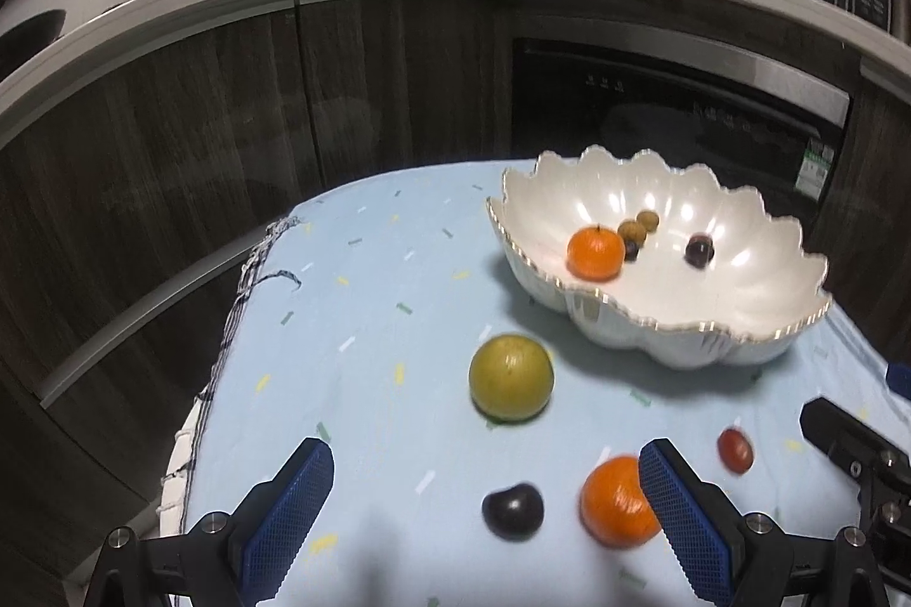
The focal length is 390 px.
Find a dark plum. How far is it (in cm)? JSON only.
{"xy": [512, 510], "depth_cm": 16.2}
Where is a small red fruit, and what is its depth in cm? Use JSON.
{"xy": [736, 450], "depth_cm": 18.4}
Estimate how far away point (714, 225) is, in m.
0.342
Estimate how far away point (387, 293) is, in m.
0.305
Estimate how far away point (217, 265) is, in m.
0.469
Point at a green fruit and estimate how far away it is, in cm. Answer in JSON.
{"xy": [511, 378], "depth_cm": 20.2}
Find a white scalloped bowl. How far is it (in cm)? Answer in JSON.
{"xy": [744, 314], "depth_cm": 27.0}
